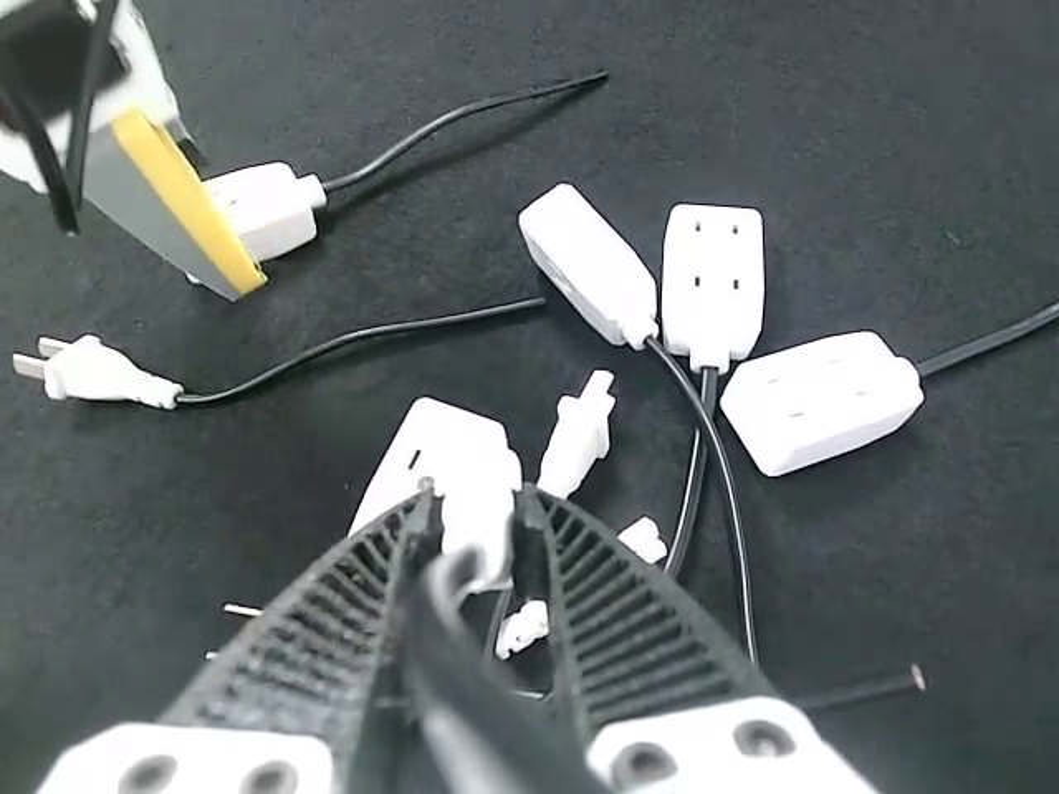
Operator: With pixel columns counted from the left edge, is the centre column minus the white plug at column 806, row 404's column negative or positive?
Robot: Negative.
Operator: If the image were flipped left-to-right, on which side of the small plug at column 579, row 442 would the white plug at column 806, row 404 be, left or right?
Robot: Left.
